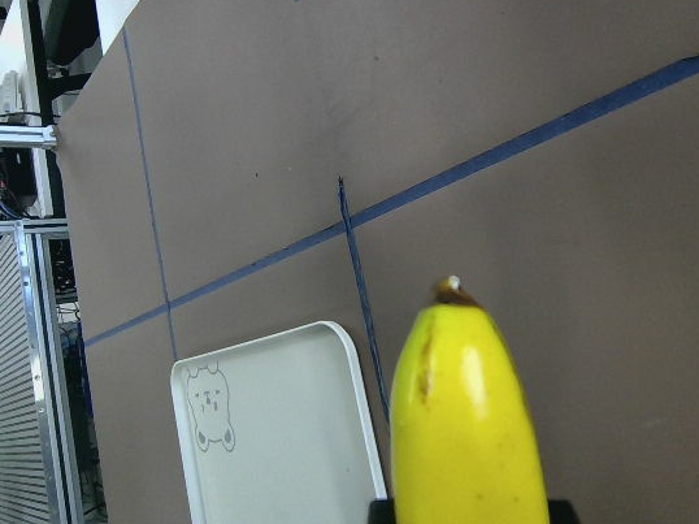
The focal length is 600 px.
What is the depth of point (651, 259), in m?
0.312
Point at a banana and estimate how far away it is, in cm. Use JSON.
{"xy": [465, 459], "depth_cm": 12.7}
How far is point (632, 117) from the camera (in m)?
0.316
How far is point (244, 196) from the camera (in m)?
0.617
